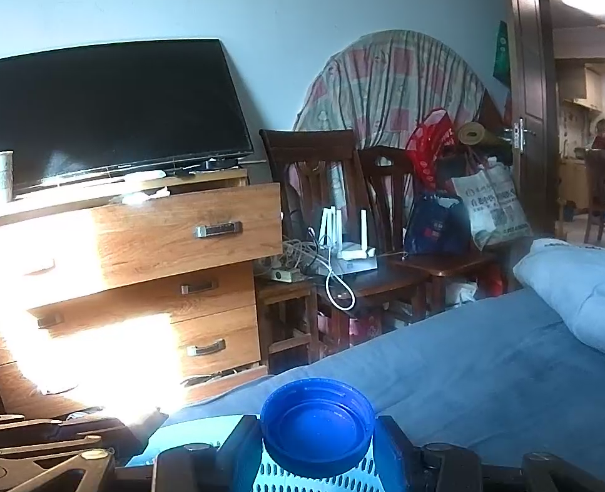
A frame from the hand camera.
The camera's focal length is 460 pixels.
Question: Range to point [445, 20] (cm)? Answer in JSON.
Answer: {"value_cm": 220.5}

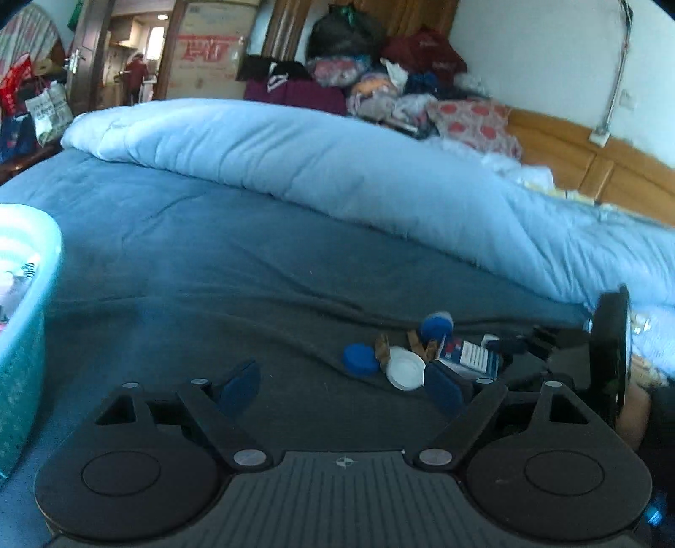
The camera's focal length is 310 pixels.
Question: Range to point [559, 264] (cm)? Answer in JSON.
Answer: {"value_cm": 59.2}

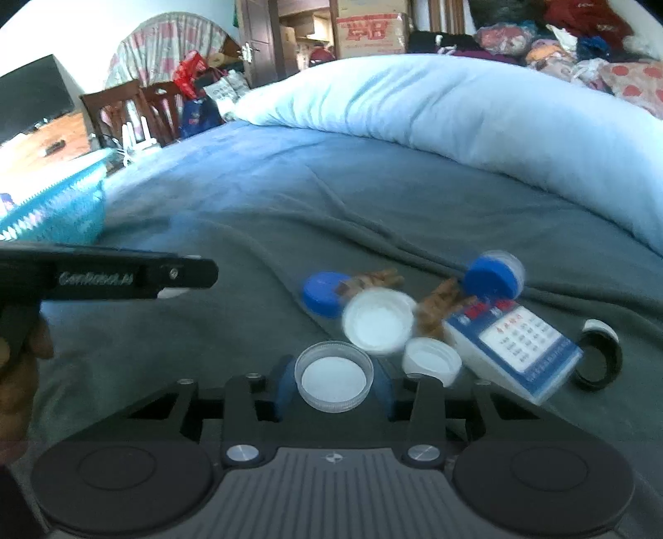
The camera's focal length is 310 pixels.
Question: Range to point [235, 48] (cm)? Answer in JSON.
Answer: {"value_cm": 195.6}

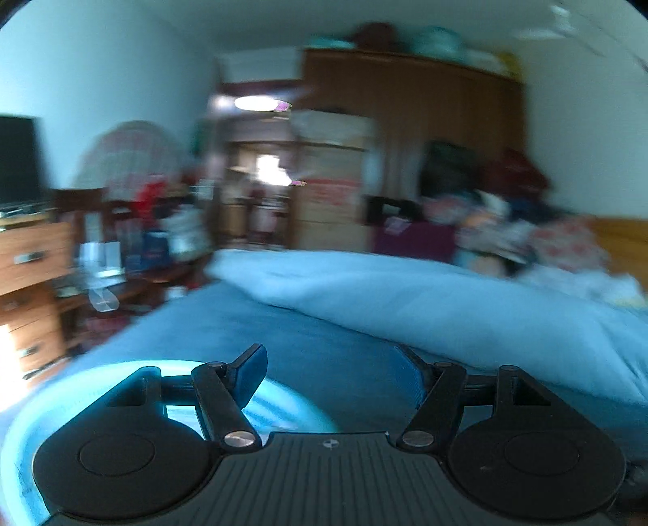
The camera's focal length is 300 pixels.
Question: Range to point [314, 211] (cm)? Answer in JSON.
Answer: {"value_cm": 190.3}

